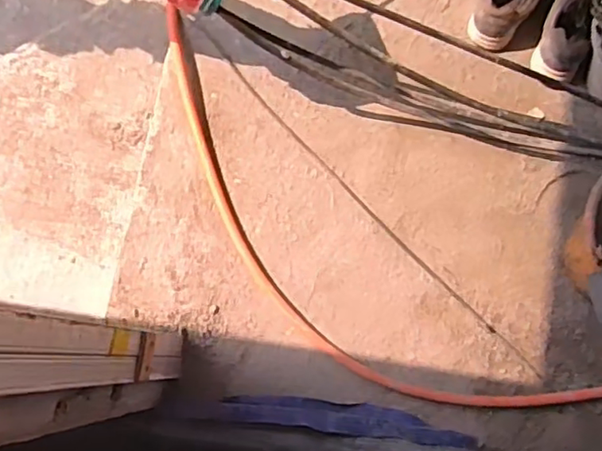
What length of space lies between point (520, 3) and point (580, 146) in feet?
0.962

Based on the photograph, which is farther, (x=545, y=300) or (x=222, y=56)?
(x=222, y=56)

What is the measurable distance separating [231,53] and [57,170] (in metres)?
0.469

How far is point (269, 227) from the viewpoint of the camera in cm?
115.0

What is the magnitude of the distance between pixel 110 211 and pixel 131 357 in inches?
22.68

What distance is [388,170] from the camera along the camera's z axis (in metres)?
1.159

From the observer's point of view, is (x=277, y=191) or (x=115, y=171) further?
(x=115, y=171)

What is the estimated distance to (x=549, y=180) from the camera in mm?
1126

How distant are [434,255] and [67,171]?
809 millimetres

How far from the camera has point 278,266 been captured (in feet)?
3.714

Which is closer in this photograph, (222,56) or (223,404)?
(223,404)

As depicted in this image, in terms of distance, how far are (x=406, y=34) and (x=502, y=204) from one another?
386mm

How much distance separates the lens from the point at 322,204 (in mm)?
1152

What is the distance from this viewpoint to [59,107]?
4.610 ft

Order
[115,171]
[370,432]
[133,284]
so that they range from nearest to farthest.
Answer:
[370,432], [133,284], [115,171]

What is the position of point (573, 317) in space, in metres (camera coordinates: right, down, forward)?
(0.511, 0.172, 1.073)

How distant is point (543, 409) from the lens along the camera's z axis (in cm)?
105.0

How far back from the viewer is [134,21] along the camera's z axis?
4.723 feet

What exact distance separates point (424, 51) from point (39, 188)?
858mm

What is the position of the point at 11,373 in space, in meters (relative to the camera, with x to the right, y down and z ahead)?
(-0.250, 0.130, 0.555)

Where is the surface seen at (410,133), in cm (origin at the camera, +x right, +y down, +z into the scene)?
(21.4, -17.7, 116.0)

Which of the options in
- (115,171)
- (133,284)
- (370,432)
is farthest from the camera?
(115,171)

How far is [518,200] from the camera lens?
3.706 ft
